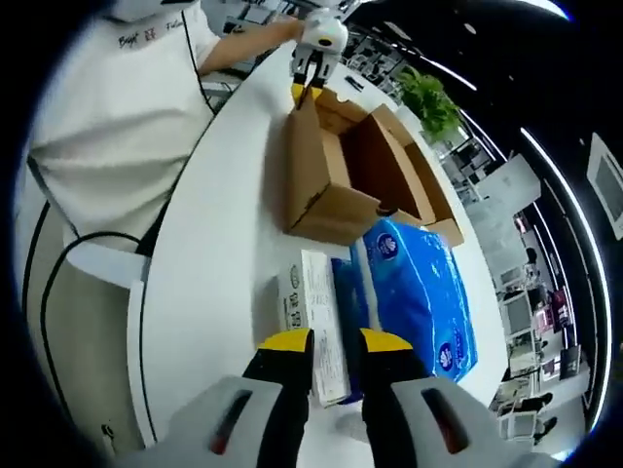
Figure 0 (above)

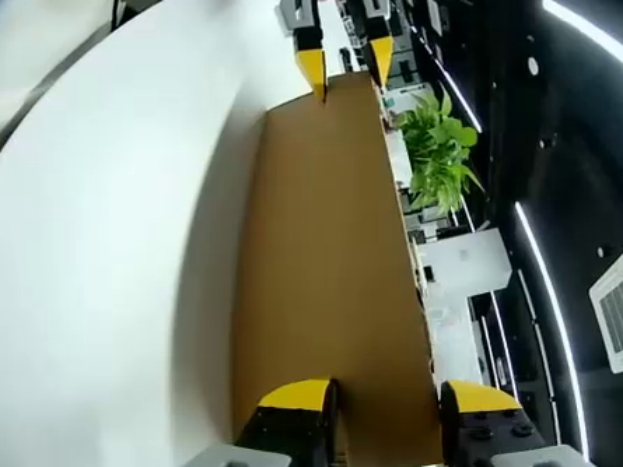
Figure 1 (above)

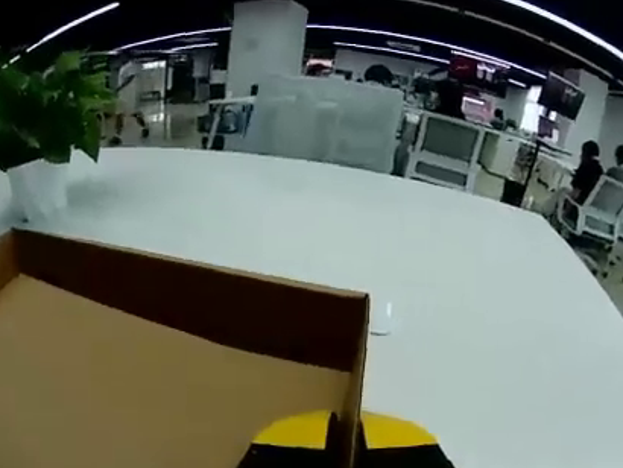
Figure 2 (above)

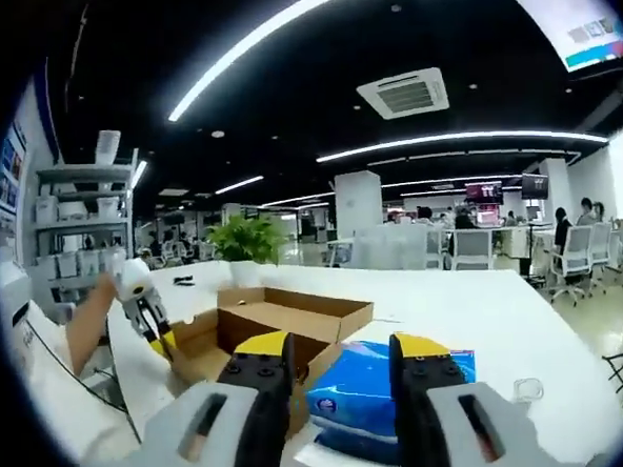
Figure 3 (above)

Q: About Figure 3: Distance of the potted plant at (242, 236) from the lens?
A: Approximately 92.2 cm.
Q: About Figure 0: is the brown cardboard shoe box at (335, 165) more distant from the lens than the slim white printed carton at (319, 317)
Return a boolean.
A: true
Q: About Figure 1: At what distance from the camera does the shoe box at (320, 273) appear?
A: That's 15.2 cm.
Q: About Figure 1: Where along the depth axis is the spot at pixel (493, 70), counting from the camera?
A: It's 327.4 cm away.
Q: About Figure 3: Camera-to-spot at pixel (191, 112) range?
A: Maybe 242.3 cm.
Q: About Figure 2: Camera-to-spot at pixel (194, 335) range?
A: Close to 16.8 cm.
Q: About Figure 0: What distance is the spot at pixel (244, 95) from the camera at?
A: Looks like 31.9 cm.
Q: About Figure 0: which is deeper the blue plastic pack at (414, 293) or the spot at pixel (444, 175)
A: That would be the spot at pixel (444, 175).
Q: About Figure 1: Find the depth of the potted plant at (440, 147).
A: The potted plant at (440, 147) sits about 72.9 cm away.
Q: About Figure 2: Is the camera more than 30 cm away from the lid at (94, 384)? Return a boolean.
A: false
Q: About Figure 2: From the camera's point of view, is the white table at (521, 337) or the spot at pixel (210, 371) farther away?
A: My answer is the white table at (521, 337).
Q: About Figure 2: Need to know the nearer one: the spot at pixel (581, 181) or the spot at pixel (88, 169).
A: That would be the spot at pixel (88, 169).
